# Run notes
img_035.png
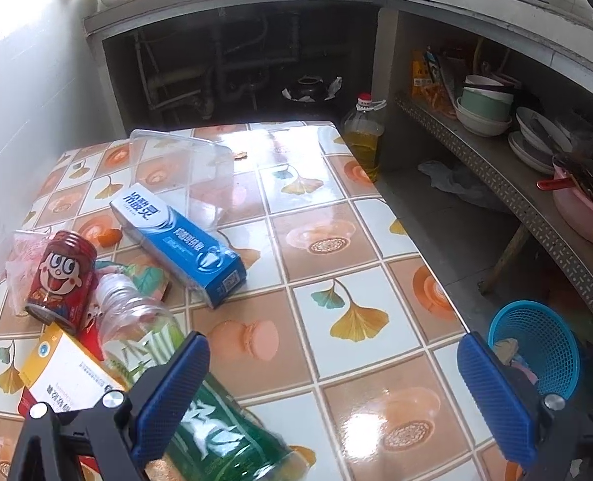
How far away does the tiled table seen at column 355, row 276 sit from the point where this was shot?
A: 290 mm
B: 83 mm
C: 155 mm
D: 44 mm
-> A
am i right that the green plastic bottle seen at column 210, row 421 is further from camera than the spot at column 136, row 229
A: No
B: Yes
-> A
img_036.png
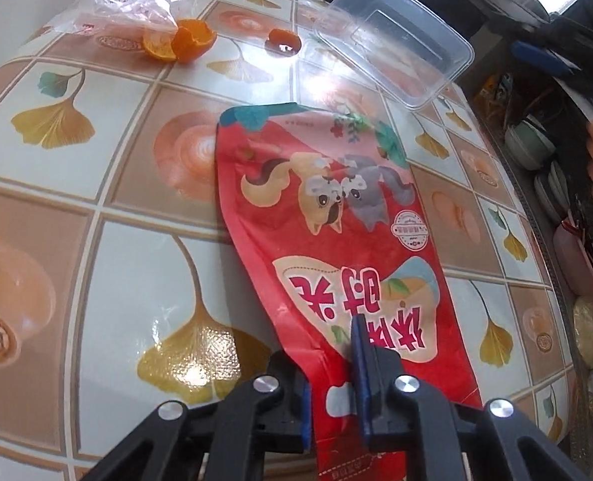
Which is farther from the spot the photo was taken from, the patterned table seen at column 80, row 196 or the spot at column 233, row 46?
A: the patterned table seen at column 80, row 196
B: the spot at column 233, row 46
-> B
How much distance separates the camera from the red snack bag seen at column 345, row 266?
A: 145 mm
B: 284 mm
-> A
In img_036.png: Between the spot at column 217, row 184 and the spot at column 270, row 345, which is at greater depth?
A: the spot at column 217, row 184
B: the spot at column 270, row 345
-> A
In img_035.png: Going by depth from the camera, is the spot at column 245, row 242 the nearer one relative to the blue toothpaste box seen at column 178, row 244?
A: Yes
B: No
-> B
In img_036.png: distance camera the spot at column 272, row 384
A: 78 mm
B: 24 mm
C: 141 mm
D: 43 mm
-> A
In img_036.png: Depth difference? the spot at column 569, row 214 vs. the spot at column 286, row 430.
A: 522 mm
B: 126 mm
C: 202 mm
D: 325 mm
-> A
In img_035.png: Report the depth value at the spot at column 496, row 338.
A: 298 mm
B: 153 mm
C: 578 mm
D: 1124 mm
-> C
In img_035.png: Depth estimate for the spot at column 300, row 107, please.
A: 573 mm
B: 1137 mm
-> B
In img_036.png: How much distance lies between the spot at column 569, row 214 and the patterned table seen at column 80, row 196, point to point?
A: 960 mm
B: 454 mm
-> A
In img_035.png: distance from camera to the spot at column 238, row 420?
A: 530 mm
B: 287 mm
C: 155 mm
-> C
